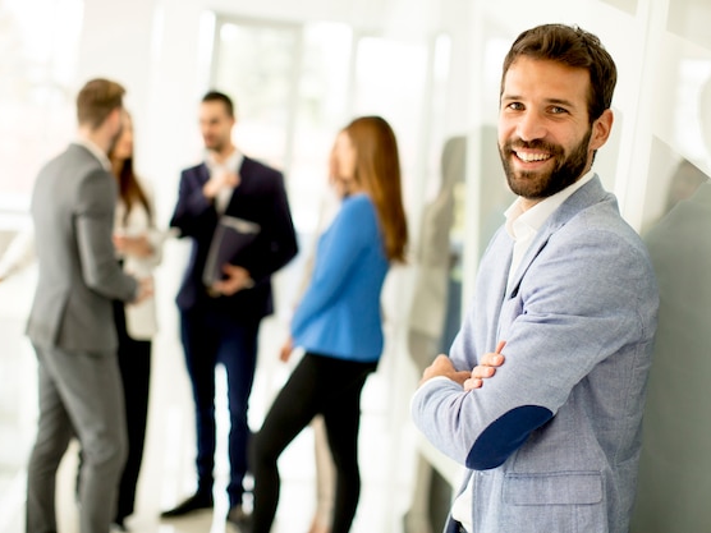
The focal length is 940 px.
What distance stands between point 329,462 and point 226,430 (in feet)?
1.98

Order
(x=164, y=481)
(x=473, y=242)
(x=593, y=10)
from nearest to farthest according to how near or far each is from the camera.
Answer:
(x=593, y=10) < (x=473, y=242) < (x=164, y=481)

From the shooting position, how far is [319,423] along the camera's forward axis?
3771 mm

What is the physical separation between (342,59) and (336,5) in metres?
0.25

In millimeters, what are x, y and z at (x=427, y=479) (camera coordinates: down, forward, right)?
(771, 3392, 261)

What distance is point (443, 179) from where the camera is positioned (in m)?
3.26

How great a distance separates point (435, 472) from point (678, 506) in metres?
1.83

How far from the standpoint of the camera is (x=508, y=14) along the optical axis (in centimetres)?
248

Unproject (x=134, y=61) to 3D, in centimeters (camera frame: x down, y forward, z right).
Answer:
(-97, 445, -104)

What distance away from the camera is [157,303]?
4.48 metres

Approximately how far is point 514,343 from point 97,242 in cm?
179

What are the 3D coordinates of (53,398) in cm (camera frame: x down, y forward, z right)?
(43, 306, -98)

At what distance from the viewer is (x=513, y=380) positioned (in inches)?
51.5

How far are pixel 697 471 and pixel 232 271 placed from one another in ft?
8.18

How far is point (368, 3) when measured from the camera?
443 cm

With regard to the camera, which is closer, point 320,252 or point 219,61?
point 320,252

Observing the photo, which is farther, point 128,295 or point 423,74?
point 423,74

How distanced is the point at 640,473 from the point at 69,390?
1.91 metres

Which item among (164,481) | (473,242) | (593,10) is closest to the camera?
(593,10)

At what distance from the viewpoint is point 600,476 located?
4.39 feet

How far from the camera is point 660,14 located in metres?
1.58

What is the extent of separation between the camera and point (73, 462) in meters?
4.32

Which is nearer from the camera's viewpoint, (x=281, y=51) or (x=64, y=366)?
(x=64, y=366)
